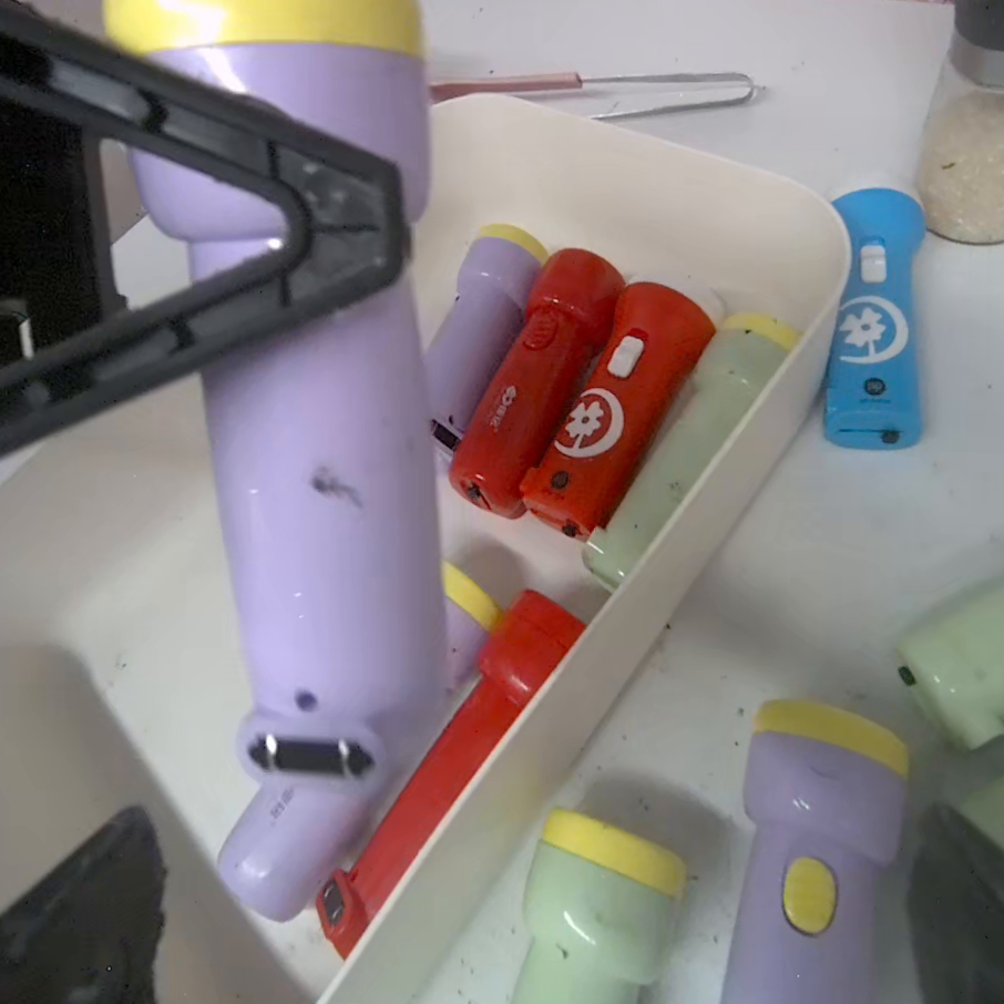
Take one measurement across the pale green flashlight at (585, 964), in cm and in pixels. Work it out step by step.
Physical size ≈ 3.7 cm
Edges: (528, 950), (655, 982)
Size in pixels = sqrt((655 - 528)^2 + (982 - 950)^2) = 131 px
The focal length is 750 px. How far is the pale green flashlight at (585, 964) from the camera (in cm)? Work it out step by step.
Distance = focal length * physical size / size in pixels = 750 * 3.7 / 131 = 21.2 cm
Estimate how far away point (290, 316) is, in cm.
9.4
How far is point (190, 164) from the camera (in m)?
0.090
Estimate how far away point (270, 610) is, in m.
0.104
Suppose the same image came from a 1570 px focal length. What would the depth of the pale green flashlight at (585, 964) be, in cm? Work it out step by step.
Distance = focal length * physical size / size in pixels = 1570 * 3.7 / 131 = 44.3 cm
